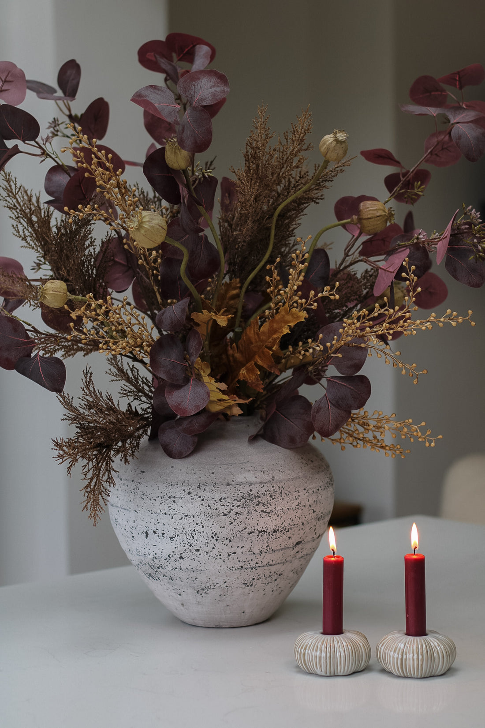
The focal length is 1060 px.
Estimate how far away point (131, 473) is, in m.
1.278
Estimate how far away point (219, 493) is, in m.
1.222
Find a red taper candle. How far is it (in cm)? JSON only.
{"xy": [414, 590], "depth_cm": 109.9}
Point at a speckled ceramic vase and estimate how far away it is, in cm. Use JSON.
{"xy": [222, 522], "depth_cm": 122.0}
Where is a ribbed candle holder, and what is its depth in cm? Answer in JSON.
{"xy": [332, 652], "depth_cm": 112.5}
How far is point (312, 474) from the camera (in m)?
1.280
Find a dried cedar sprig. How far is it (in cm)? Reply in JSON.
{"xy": [269, 193], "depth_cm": 127.8}
